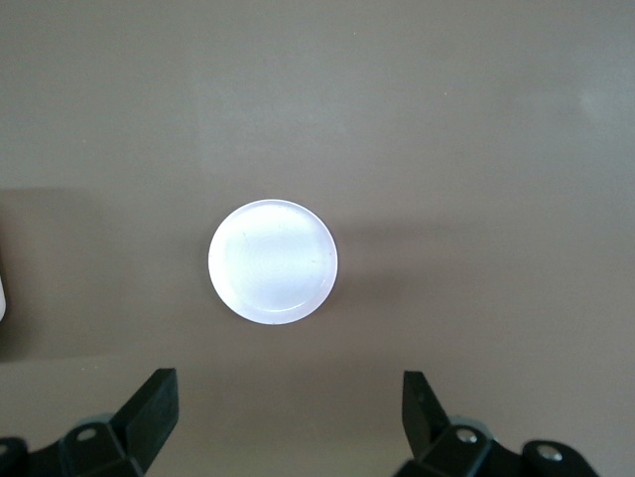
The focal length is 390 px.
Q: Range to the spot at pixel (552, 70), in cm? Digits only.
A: 53.4
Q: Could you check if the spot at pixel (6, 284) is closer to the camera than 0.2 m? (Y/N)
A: N
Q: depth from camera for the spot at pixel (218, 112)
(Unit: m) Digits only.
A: 0.530
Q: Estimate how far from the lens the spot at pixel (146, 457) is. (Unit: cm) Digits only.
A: 12.3
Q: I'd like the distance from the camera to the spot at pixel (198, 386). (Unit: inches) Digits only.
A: 23.8
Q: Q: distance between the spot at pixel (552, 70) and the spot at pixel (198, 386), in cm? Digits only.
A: 70.2
